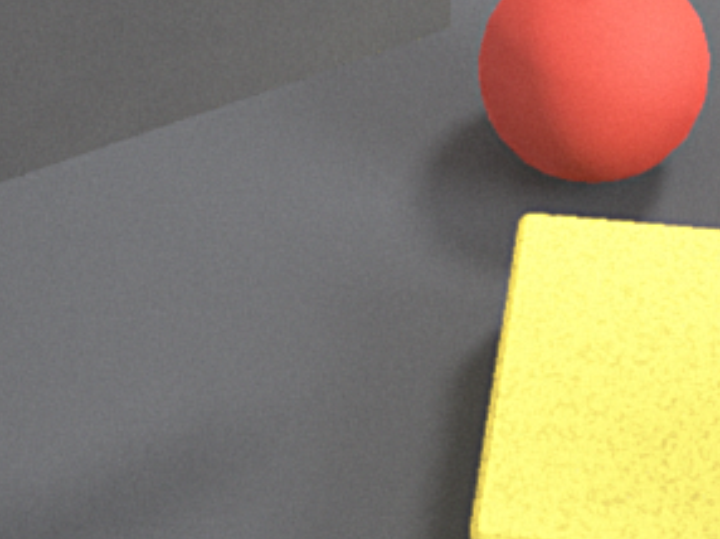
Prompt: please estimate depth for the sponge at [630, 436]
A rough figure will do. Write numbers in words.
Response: fifty centimetres

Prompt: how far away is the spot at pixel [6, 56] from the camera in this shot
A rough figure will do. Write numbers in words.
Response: forty-six centimetres

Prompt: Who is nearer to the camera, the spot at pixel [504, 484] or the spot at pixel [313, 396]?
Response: the spot at pixel [504, 484]

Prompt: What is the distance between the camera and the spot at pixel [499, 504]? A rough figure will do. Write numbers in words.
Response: forty-eight centimetres

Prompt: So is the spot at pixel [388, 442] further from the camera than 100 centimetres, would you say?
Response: nope

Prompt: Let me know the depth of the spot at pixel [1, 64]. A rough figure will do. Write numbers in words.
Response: forty-six centimetres

